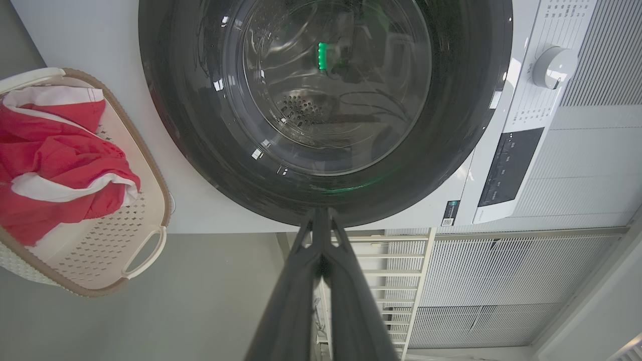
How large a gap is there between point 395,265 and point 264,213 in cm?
155.8

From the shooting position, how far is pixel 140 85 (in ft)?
1.297

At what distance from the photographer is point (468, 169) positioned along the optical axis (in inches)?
17.26

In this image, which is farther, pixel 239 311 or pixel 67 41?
pixel 239 311

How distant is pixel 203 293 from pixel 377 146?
2.533 feet

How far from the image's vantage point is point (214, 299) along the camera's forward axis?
35.02 inches

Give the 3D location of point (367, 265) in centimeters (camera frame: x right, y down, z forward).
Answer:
(33.5, 54.5, 175.5)

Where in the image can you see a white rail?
(401, 273)

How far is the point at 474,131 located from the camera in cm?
34.3

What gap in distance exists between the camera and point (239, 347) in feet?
3.644

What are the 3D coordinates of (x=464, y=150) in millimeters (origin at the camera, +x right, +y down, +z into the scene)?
(220, -62, 369)

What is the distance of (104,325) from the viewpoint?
45.8 cm

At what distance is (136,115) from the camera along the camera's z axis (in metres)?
0.415

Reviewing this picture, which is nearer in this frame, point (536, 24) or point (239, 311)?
point (536, 24)

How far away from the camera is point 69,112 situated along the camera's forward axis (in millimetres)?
322

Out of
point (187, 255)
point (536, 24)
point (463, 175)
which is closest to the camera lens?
point (536, 24)

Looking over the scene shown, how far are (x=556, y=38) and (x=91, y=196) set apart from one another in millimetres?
692

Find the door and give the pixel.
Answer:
(200, 165)

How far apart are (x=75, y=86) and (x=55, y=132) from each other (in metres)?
0.071
